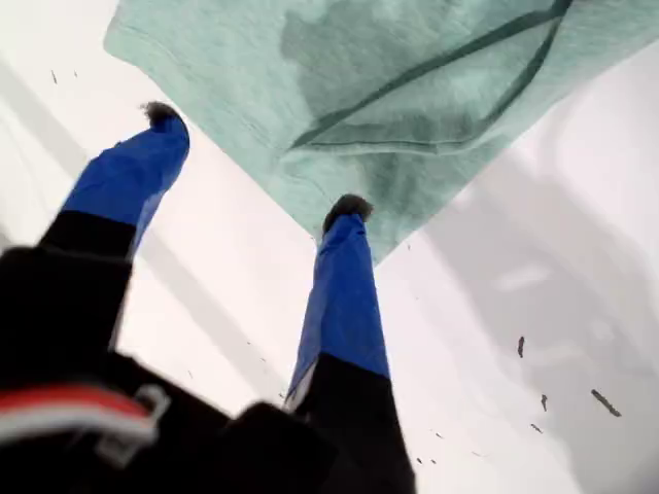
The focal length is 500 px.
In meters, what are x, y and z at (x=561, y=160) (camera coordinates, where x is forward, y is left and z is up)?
(0.177, -0.082, 0.031)

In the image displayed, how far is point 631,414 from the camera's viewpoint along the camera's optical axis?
8.43 inches

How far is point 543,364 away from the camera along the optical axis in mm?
224

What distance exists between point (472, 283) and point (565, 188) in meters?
0.06

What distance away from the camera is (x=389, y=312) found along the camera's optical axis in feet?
0.81

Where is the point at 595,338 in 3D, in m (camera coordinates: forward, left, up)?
(0.205, -0.109, -0.037)

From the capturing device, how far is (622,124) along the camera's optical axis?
0.537 ft

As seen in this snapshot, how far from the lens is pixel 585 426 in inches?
9.02

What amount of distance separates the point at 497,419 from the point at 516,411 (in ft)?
0.04

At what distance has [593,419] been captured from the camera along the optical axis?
0.23 meters

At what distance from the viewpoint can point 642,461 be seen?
22.4cm

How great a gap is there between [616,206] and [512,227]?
0.04m

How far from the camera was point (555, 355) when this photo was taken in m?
0.22

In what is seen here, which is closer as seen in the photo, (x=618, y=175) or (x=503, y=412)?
(x=618, y=175)

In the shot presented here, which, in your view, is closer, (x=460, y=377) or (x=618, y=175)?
(x=618, y=175)

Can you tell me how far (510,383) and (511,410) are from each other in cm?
1.7

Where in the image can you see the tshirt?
[412,83]
